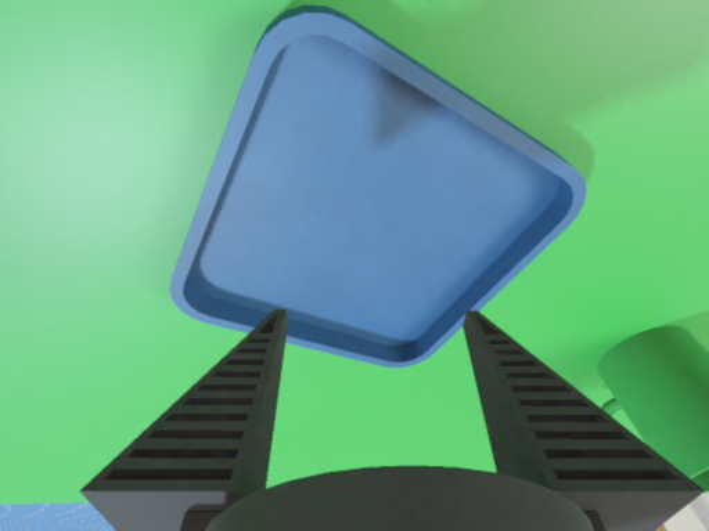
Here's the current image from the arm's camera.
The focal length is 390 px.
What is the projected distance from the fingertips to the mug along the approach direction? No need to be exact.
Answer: 7 cm.
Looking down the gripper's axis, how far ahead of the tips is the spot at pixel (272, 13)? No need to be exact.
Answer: That'd be 7 cm.
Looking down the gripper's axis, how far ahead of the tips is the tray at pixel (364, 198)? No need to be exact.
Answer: Roughly 8 cm.
